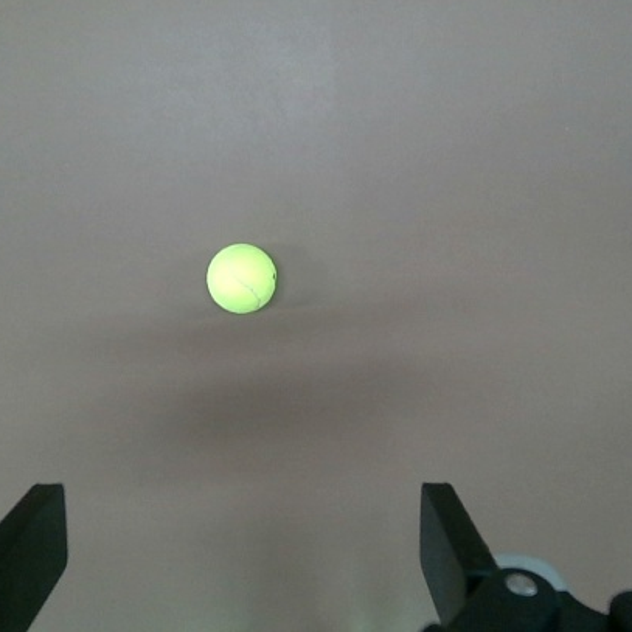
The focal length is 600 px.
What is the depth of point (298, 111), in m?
0.572
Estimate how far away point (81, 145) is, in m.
0.575
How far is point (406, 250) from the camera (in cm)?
59.6
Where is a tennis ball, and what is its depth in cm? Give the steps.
Position in the image: (241, 275)
Opposite edges: (207, 278), (275, 278)
Size in the image = 275 - 207 = 68 px
Physical size: about 6.3 cm
Depth = focal length * physical size / size in the image = 600 * 6.3 / 68 = 55.6 cm
